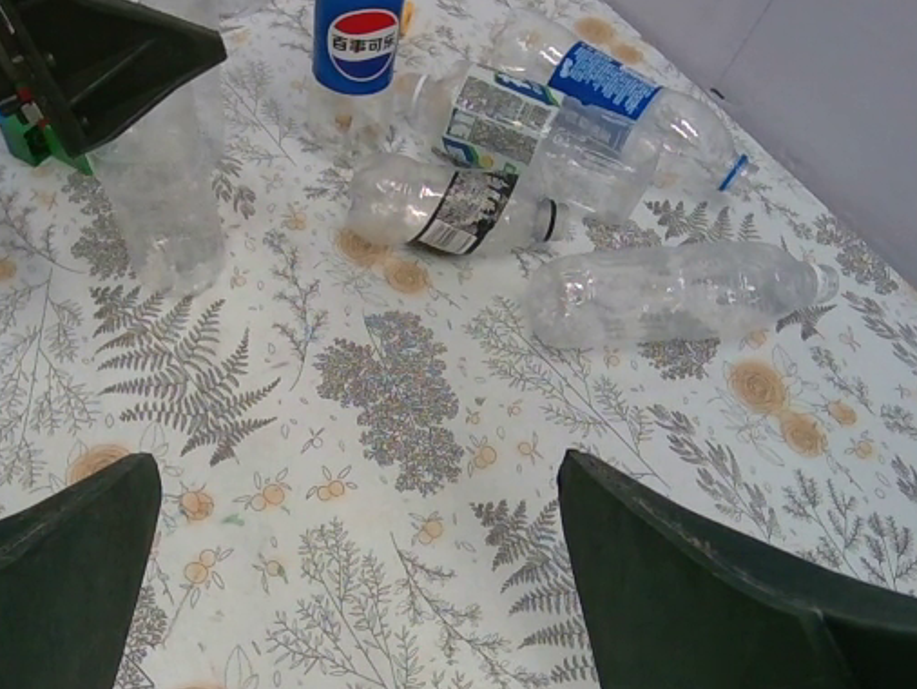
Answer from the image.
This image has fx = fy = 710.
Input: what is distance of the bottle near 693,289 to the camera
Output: Roughly 46.2 centimeters.
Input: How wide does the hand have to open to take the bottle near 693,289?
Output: Roughly 6.3 centimeters.
